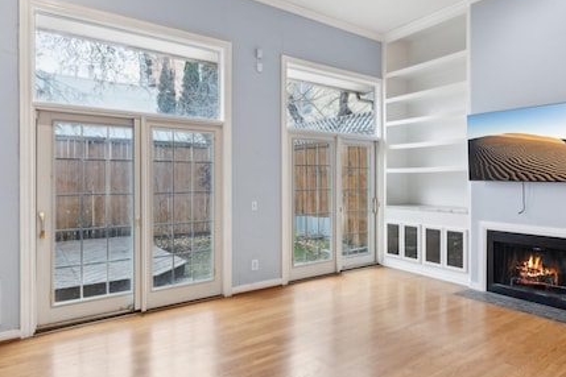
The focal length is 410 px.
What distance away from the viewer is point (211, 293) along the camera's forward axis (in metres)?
4.80

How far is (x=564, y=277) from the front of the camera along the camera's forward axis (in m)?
3.92

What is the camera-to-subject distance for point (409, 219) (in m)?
5.65

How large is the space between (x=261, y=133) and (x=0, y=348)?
3135 mm

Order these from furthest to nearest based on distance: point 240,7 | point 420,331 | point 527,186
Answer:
1. point 240,7
2. point 527,186
3. point 420,331

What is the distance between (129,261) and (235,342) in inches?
61.0

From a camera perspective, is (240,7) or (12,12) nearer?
(12,12)

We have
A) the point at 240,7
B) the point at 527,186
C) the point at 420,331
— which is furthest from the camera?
the point at 240,7

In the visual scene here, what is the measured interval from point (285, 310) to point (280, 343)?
0.84 meters

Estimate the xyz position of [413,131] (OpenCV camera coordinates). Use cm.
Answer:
(209, -92, 624)

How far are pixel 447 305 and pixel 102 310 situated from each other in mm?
3496

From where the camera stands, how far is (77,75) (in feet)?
13.5

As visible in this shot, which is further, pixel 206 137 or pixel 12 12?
pixel 206 137

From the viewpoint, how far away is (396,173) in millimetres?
6206

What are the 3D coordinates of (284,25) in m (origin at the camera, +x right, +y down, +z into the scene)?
(0.04, -2.08, 5.18)

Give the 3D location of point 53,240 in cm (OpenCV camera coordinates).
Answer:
(-203, 46, 397)

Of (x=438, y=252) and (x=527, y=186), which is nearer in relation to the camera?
(x=527, y=186)

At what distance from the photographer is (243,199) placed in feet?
16.2

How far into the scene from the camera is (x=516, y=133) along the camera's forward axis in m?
4.05

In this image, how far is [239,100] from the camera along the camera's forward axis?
487cm

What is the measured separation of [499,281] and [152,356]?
3.70 m

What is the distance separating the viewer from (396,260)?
5.91 meters

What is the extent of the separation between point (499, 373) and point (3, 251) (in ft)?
13.2
